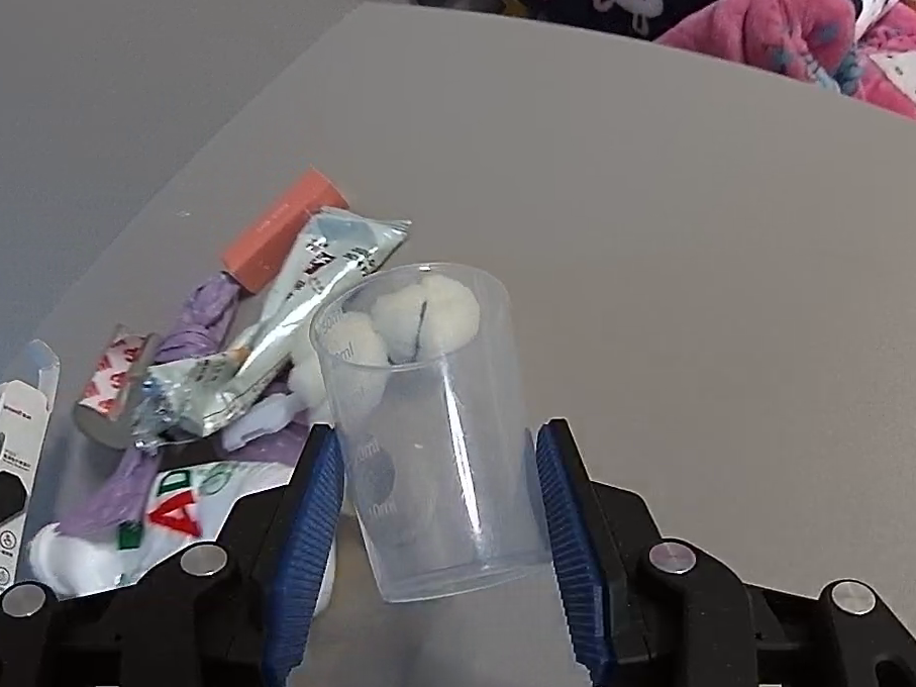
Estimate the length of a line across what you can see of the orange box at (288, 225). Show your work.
Actual size: about 6.7 cm
Edge pixels: (231, 280), (333, 183)
Size in the image = sqrt((333 - 231)^2 + (280 - 183)^2) = 141 px
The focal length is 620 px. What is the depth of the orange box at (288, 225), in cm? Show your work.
Depth = focal length * actual size / size in the image = 620 * 6.7 / 141 = 29.5 cm
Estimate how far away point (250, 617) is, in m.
0.070
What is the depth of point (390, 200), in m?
0.295
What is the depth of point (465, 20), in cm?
36.9
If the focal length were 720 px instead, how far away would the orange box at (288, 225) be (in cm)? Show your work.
Depth = focal length * actual size / size in the image = 720 * 6.7 / 141 = 34.2 cm
